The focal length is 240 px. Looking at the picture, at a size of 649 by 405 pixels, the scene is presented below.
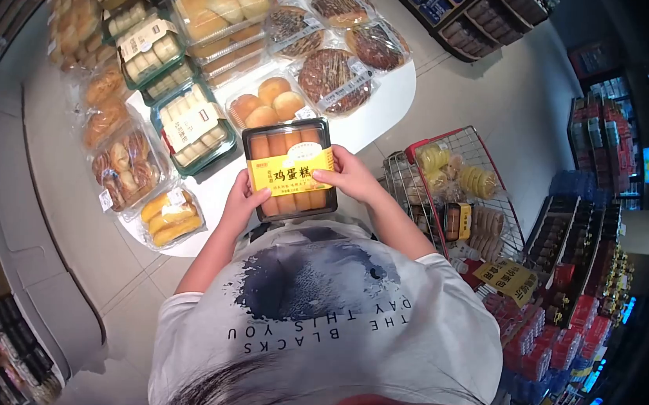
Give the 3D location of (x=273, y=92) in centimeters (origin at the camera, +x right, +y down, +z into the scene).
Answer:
(-13.7, -30.3, 60.5)

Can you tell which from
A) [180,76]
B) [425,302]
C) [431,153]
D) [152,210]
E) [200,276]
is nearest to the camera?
[425,302]

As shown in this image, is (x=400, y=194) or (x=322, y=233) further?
(x=400, y=194)

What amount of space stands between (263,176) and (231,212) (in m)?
0.08

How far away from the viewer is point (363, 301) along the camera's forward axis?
23.3cm

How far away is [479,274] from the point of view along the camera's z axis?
0.81 meters

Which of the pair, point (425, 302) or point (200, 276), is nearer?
point (425, 302)

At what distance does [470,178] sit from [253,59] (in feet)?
2.81

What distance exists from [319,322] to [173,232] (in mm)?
524

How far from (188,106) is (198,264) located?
352 millimetres

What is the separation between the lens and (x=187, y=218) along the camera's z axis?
555 millimetres

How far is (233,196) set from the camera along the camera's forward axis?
376mm

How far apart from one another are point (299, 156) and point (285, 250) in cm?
14.2

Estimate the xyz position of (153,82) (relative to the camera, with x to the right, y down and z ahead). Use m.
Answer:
(-0.403, -0.283, 0.410)

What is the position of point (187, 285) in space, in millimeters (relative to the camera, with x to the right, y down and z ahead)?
(-228, 143, 341)

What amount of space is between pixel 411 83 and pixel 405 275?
0.76 m

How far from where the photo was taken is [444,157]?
2.733ft

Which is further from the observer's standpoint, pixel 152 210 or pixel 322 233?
pixel 152 210

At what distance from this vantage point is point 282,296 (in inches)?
9.44

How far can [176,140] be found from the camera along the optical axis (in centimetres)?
43.0

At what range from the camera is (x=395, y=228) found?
0.38 meters

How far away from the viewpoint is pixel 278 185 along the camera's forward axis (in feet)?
1.21

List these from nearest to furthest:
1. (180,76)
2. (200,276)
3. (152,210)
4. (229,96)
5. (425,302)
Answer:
(425,302) → (200,276) → (180,76) → (152,210) → (229,96)
